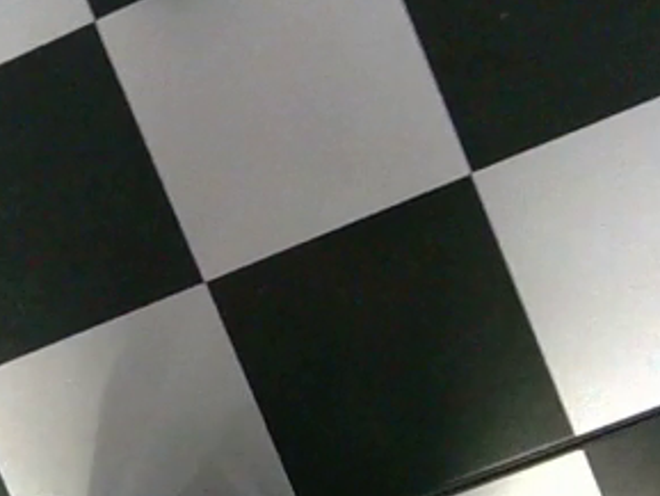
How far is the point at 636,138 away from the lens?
10.0 cm

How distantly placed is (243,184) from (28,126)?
25 mm

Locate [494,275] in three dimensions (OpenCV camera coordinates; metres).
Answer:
(0.018, 0.003, 0.101)

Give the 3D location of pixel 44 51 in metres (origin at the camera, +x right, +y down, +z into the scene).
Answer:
(-0.032, -0.022, 0.096)

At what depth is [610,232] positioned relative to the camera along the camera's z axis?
0.101 metres

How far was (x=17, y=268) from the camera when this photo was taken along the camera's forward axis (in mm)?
99

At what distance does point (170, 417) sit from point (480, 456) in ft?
0.115

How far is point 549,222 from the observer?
101 mm

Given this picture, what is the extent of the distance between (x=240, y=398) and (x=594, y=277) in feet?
0.135

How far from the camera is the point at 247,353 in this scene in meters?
0.101

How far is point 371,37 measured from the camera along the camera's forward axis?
98 mm

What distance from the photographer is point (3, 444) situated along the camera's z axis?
0.332 feet

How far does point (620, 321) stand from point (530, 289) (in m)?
0.010

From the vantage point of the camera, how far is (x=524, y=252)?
0.331ft

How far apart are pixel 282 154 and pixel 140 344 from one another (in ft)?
0.088

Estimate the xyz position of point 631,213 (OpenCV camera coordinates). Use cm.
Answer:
(3.2, -0.4, 10.1)

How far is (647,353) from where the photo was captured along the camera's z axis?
10.3 cm
